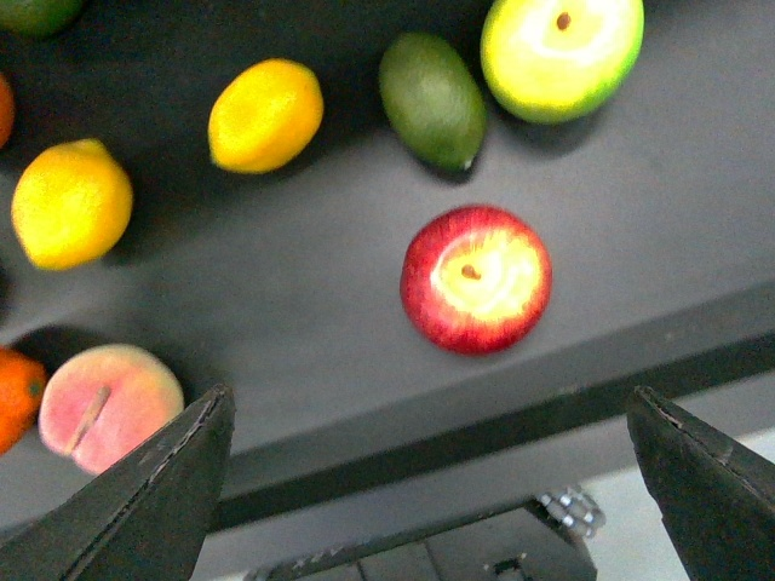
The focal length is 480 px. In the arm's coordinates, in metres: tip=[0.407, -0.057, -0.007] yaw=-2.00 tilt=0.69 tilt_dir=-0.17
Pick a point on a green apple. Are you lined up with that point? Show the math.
Green apple: at (561, 55)
Going straight down, the gripper lands at: (468, 379)
Gap right in the image ~ 0.053 m
Gap up in the image ~ 0.172 m
Image right, in the arm's axes = (cos(yaw), sin(yaw)) = (cos(-2.00), sin(-2.00)) = (-0.416, -0.909)
Image up, in the arm's axes = (-sin(yaw), cos(yaw)) = (0.909, -0.416)
Move = gap right * image right + gap up * image up = 0.053 * (-0.416, -0.909) + 0.172 * (0.909, -0.416) = (0.134, -0.120) m
New position = tip + move = (0.407, -0.057) + (0.134, -0.120) = (0.541, -0.177) m
Length of the move = sqrt(0.134**2 + (-0.120)**2) = 0.180 m
Lined up (within 0.02 m)? 0.180 >= 0.02, so no
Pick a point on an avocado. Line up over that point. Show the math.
Avocado: at (432, 99)
Going straight down, the gripper lands at: (468, 379)
Gap right in the image ~ -0.016 m
Gap up in the image ~ 0.158 m
Image right, in the arm's axes = (cos(yaw), sin(yaw)) = (cos(-2.00), sin(-2.00)) = (-0.416, -0.909)
Image up, in the arm's axes = (-sin(yaw), cos(yaw)) = (0.909, -0.416)
Move = gap right * image right + gap up * image up = -0.016 * (-0.416, -0.909) + 0.158 * (0.909, -0.416) = (0.150, -0.051) m
New position = tip + move = (0.407, -0.057) + (0.150, -0.051) = (0.557, -0.108) m
Length of the move = sqrt(0.150**2 + (-0.051)**2) = 0.158 m
Lined up already (within 0.02 m)? 0.158 >= 0.02, so no
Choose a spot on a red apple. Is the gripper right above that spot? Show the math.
Red apple: at (476, 279)
Going straight down, the gripper lands at: (468, 379)
Gap right in the image ~ 0.006 m
Gap up in the image ~ 0.053 m
Image right, in the arm's axes = (cos(yaw), sin(yaw)) = (cos(-2.00), sin(-2.00)) = (-0.416, -0.909)
Image up, in the arm's axes = (-sin(yaw), cos(yaw)) = (0.909, -0.416)
Move = gap right * image right + gap up * image up = 0.006 * (-0.416, -0.909) + 0.053 * (0.909, -0.416) = (0.046, -0.028) m
New position = tip + move = (0.407, -0.057) + (0.046, -0.028) = (0.453, -0.085) m
Length of the move = sqrt(0.046**2 + (-0.028)**2) = 0.054 m
Lined up (within 0.02 m)? 0.054 >= 0.02, so no
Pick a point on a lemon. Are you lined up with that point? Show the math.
Lemon: at (70, 202)
Going straight down, the gripper lands at: (468, 379)
Gap right in the image ~ -0.254 m
Gap up in the image ~ 0.111 m
Image right, in the arm's axes = (cos(yaw), sin(yaw)) = (cos(-2.00), sin(-2.00)) = (-0.416, -0.909)
Image up, in the arm's axes = (-sin(yaw), cos(yaw)) = (0.909, -0.416)
Move = gap right * image right + gap up * image up = -0.254 * (-0.416, -0.909) + 0.111 * (0.909, -0.416) = (0.207, 0.185) m
New position = tip + move = (0.407, -0.057) + (0.207, 0.185) = (0.614, 0.128) m
Length of the move = sqrt(0.207**2 + 0.185**2) = 0.278 m
Lined up (within 0.02 m)? 0.278 >= 0.02, so no
